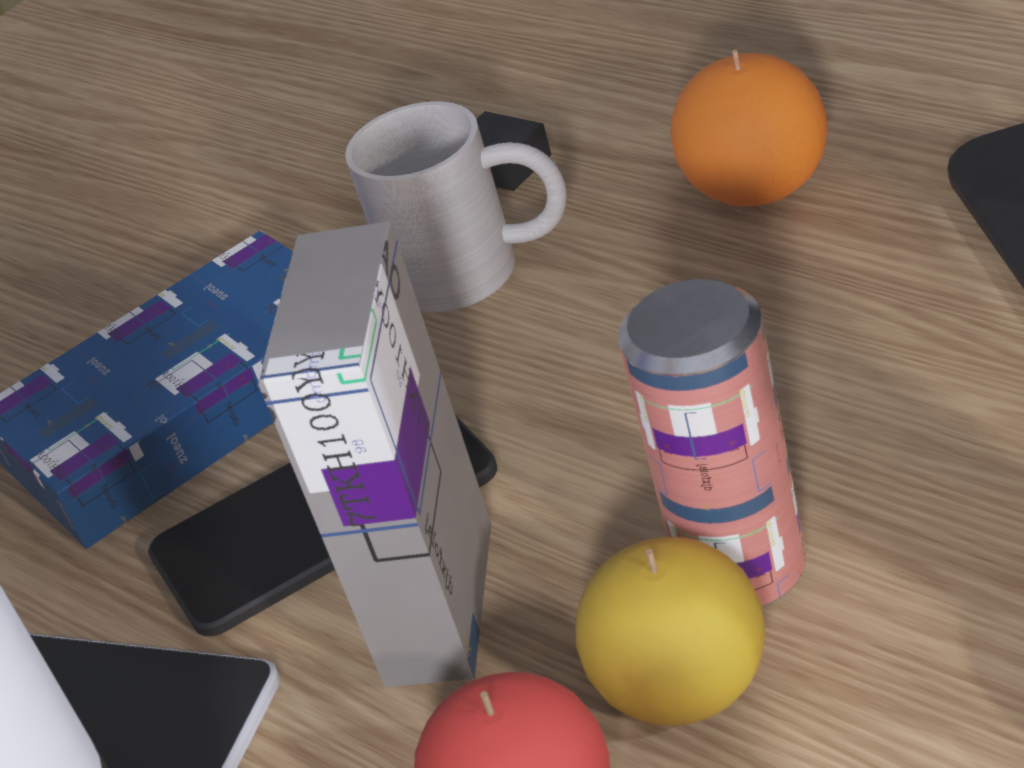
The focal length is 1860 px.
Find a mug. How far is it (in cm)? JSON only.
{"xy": [446, 199], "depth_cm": 90.2}
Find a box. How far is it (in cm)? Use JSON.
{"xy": [379, 452], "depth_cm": 67.0}
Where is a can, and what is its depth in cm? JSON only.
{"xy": [715, 427], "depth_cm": 67.6}
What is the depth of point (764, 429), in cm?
68.9
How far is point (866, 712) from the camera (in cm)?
69.2
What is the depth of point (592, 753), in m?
0.65
